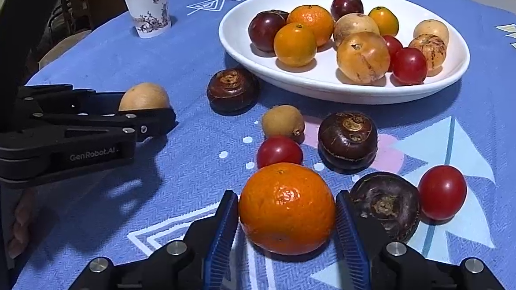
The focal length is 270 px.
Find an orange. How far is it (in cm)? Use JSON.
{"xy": [287, 204], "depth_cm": 10.8}
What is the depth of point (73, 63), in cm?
29.9
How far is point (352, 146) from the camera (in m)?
0.158
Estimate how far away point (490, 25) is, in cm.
35.2
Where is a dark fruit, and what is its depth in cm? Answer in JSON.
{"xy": [385, 196], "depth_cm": 12.9}
